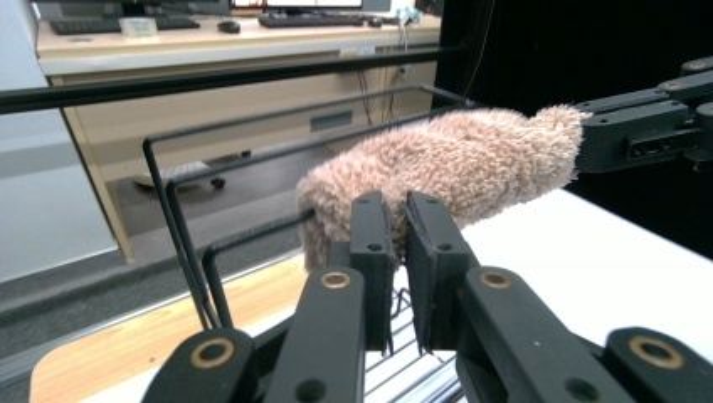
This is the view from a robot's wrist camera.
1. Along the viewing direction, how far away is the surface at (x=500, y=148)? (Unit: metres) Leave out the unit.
0.128
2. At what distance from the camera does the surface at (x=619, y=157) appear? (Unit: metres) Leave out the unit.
0.151
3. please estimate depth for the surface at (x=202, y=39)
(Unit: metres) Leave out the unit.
1.175
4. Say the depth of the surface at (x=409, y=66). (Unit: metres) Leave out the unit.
1.636
